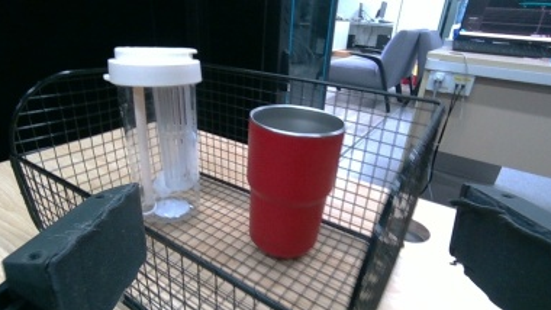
Working right-to-left across the frame, which of the cup and the white lid gets handled last, the white lid or the cup?
the white lid
If this photo were rotated a full 360 degrees, would the white lid end up to the right or left of the cup?
left
Were the photo printed and hung upside down on a wall, which of the white lid or the cup would be seen nearer the floor?
the white lid
